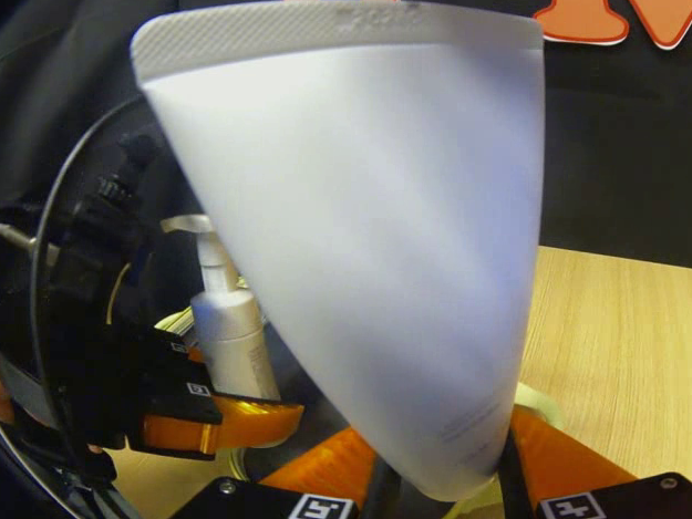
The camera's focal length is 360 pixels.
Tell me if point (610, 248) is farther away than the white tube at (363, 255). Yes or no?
yes
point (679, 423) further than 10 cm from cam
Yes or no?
yes
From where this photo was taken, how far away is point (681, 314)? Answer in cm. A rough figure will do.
32
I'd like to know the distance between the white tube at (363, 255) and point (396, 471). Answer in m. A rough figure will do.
0.09
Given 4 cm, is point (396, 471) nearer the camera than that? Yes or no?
no
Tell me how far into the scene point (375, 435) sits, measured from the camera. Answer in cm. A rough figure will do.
8
